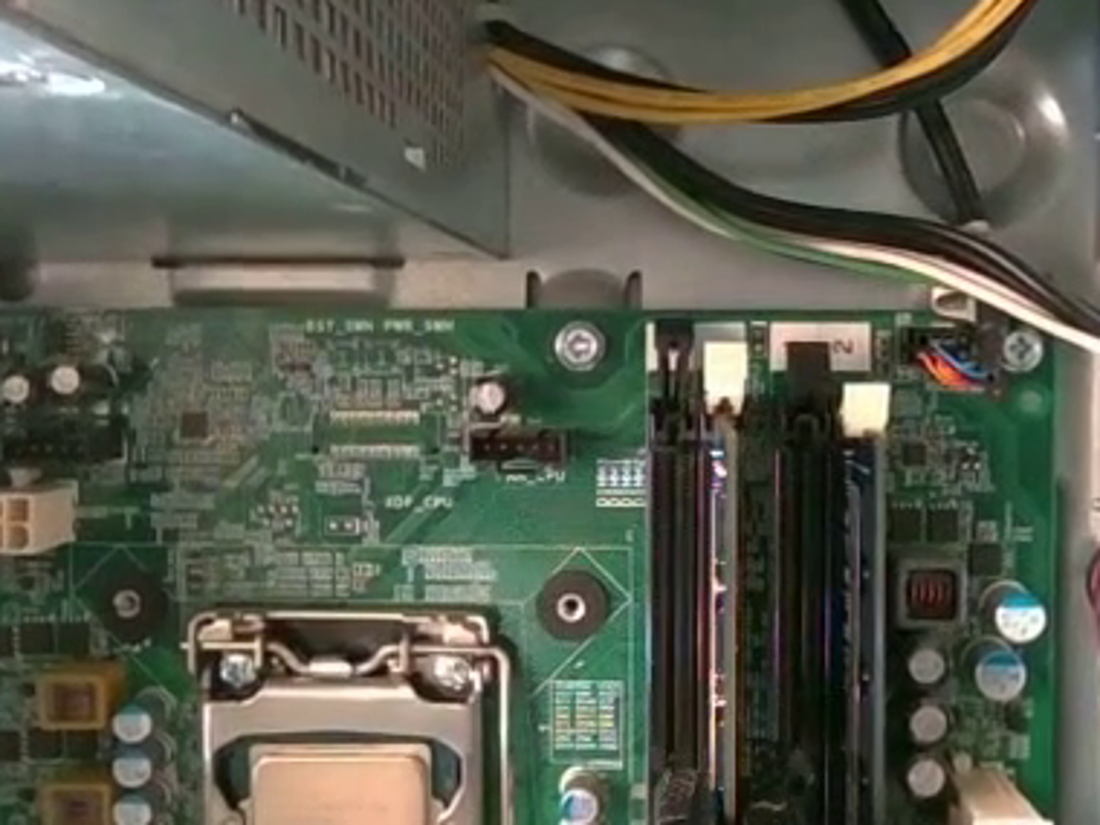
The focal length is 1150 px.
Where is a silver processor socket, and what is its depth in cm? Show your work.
Location: (343, 820)
Opposite edges: (203, 805), (506, 789)
Size in pixels = √((506 − 203)² + (805 − 789)²) = 303 px
True size ≈ 5.0 cm
Distance = focal length × true size ÷ size in pixels = 1150 × 5.0 ÷ 303 = 19.0 cm
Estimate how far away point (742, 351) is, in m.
0.173
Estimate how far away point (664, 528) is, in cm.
17.6
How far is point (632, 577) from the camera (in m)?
0.190
